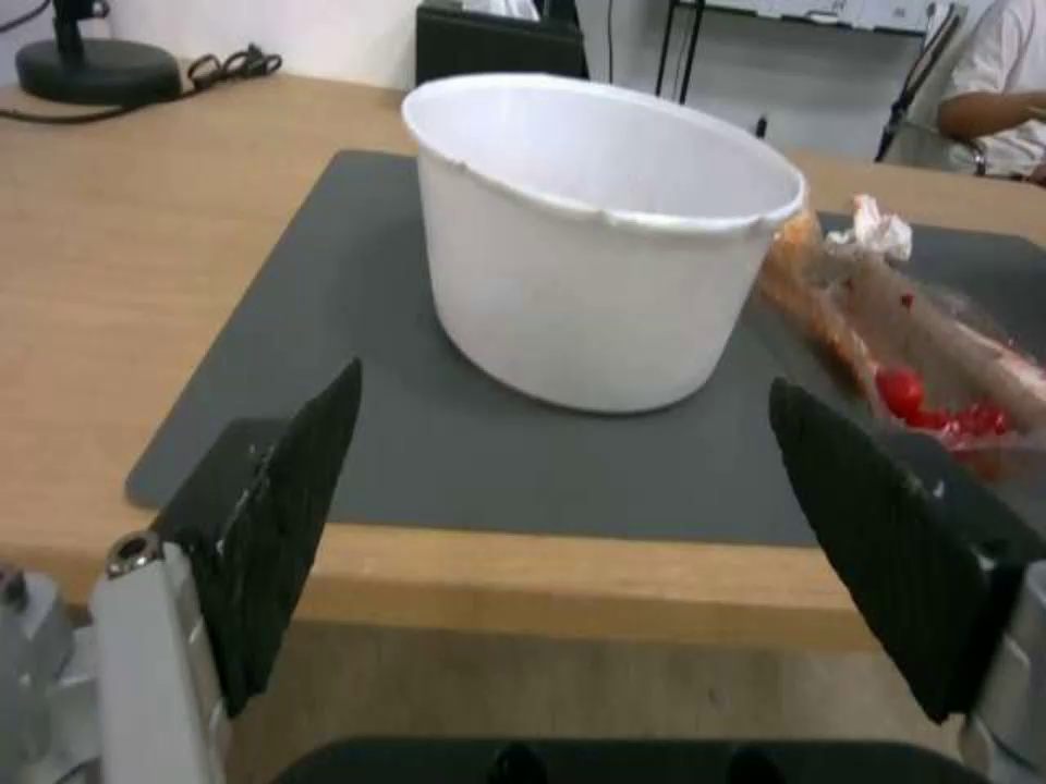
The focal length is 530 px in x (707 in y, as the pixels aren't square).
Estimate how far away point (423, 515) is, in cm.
22.7
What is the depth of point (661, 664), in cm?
111.7
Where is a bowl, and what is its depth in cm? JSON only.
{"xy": [610, 249], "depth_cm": 23.1}
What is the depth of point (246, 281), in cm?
34.3
